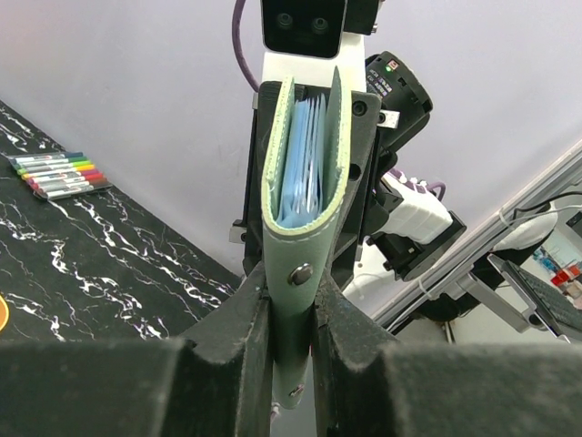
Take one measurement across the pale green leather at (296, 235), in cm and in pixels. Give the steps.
Real size ~ 1.6 cm
Edges: (264, 231), (332, 241)
Apparent size = sqrt((332 - 264)**2 + (241 - 231)**2) = 69 px
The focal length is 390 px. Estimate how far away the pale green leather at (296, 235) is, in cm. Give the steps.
Distance = focal length * real size / apparent size = 390 * 1.6 / 69 = 9.0 cm
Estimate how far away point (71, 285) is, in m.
0.584
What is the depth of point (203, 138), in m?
0.769
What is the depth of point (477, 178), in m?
0.727
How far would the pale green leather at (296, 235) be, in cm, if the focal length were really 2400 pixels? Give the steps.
Distance = focal length * real size / apparent size = 2400 * 1.6 / 69 = 55.7 cm
